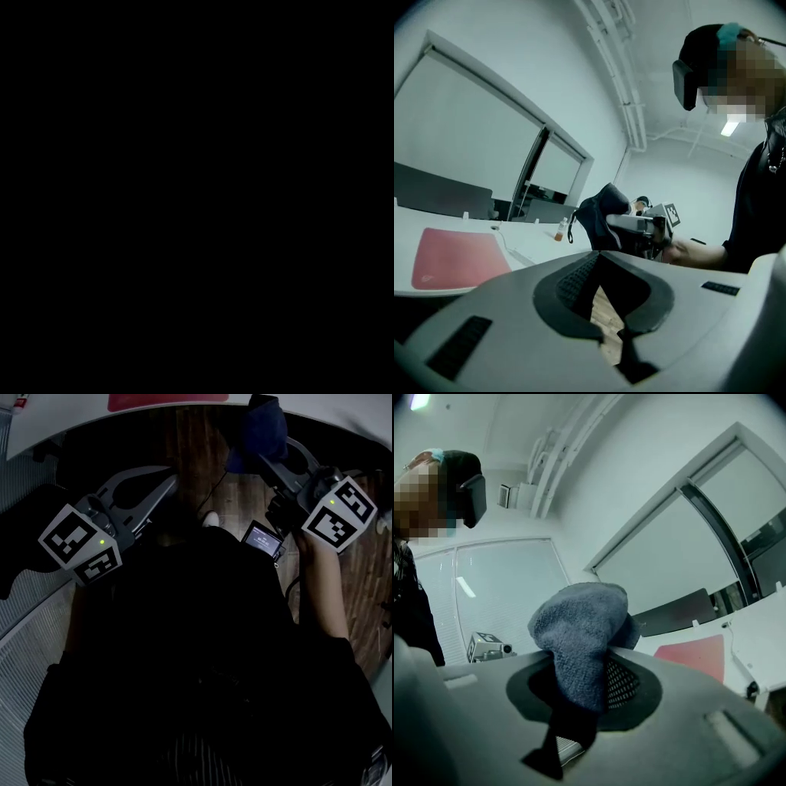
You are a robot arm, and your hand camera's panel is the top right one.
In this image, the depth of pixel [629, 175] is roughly 259 cm.
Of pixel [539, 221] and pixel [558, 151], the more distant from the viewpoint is pixel [558, 151].
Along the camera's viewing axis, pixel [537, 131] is 97 cm out.
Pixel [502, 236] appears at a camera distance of 65 cm.
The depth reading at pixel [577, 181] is 169 cm.
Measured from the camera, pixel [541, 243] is 80 cm away.
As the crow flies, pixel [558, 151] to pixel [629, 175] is 182 cm.
